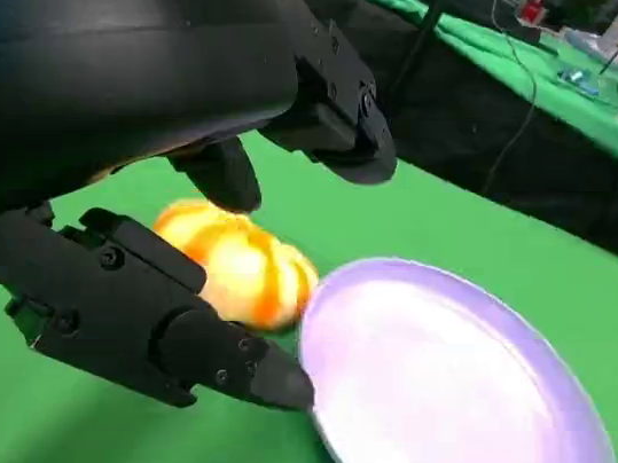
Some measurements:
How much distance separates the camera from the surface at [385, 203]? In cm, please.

Approx. 44.2 cm

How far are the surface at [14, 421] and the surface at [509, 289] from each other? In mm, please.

Approx. 372 mm

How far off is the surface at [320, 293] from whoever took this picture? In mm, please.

Approx. 261 mm

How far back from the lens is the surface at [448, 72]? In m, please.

Approx. 0.773 m

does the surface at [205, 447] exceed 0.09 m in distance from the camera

Yes

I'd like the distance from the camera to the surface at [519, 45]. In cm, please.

Approx. 90.9 cm

